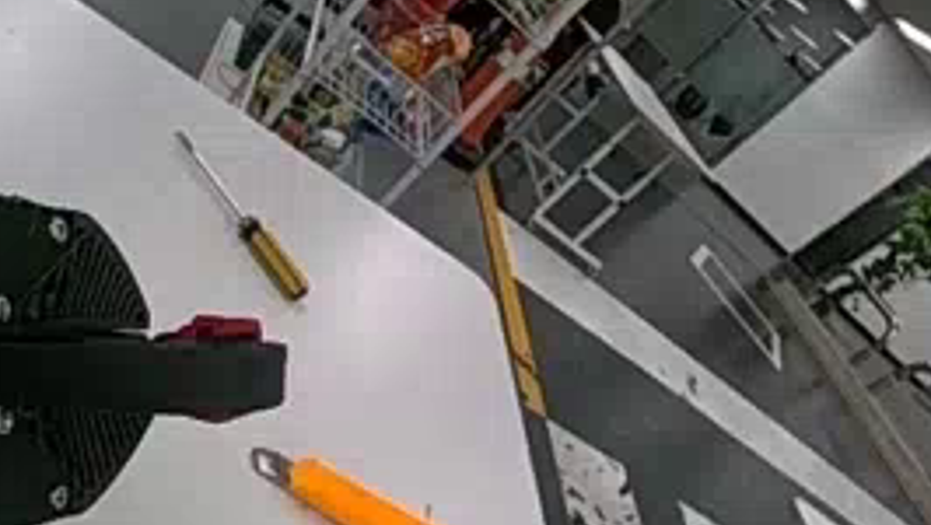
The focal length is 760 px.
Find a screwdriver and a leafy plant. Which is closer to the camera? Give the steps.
Screwdriver: at (271, 257), depth ≈ 60.5 cm
Leafy plant: at (925, 250), depth ≈ 658.5 cm
Compare the depths: 60.5 < 658.5
Answer: screwdriver
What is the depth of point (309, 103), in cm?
149.0
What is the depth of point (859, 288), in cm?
696.3
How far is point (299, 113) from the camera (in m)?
1.465
